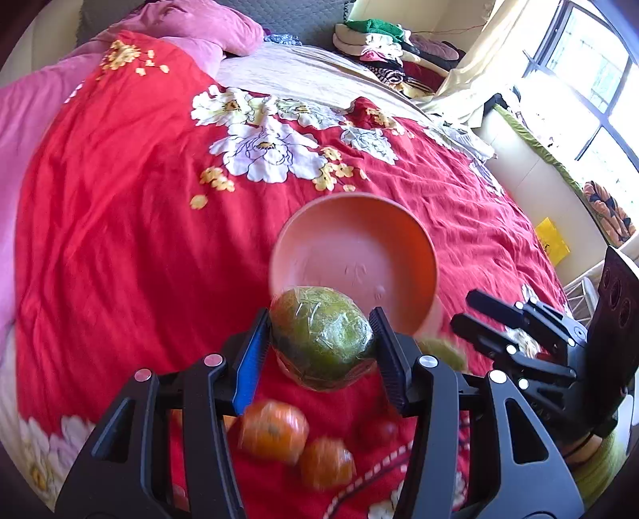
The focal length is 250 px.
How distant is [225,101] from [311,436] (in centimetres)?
48.1

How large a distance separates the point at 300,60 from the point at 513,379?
1.152 meters

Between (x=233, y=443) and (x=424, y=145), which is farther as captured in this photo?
(x=424, y=145)

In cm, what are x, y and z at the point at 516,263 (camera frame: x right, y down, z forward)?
(36.8, 1.4, 35.0)

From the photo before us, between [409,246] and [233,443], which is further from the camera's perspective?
[409,246]

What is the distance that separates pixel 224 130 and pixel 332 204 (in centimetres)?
21.5

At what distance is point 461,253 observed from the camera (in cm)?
28.5

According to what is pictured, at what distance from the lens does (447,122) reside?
1.384m

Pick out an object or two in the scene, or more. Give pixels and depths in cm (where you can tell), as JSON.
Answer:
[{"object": "red floral bedspread", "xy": [119, 220], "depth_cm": 17.9}, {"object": "round salmon-pink plastic bowl", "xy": [354, 255]}, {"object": "film-wrapped oranges", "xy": [276, 432]}, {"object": "small dark red fruit", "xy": [378, 430], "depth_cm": 14.1}]

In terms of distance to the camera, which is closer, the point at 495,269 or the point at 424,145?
the point at 495,269

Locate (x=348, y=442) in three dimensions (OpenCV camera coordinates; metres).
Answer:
(0.021, 0.136, 0.140)

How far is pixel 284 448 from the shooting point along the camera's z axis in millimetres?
113

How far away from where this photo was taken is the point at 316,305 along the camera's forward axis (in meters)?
0.103

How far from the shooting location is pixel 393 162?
1.238 ft

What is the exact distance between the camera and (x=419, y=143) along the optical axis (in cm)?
45.0

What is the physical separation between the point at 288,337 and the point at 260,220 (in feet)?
0.480

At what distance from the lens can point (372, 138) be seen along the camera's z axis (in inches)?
15.22

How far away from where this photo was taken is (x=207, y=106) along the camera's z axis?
324 mm
